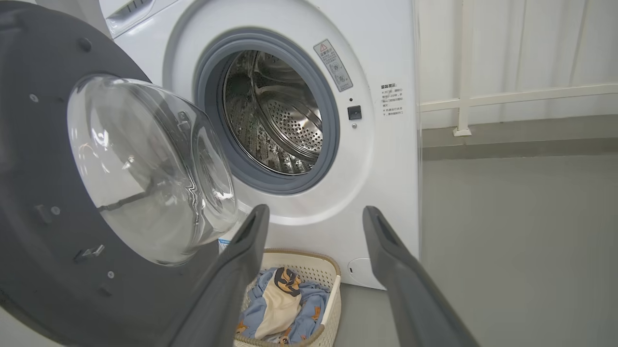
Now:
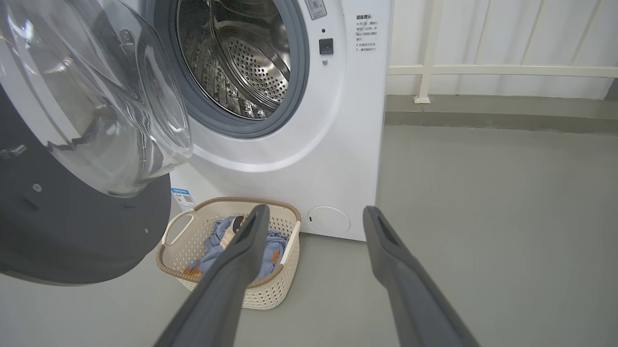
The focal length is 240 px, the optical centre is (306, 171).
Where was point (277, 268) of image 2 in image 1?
[319, 328]
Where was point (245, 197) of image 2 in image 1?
[285, 249]
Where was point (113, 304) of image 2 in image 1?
out of view
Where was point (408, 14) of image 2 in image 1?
[437, 52]
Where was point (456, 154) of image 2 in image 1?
[509, 189]
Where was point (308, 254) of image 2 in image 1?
[350, 308]
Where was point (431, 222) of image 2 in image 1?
[487, 271]
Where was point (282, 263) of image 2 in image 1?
[323, 322]
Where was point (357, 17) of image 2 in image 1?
[382, 87]
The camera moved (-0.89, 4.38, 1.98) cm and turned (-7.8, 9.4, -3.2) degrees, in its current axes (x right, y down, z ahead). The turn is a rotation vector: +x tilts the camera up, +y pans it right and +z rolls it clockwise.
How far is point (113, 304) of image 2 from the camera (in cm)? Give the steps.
In image 1: out of view, so can't triangulate
Depth ≈ 53.5 cm
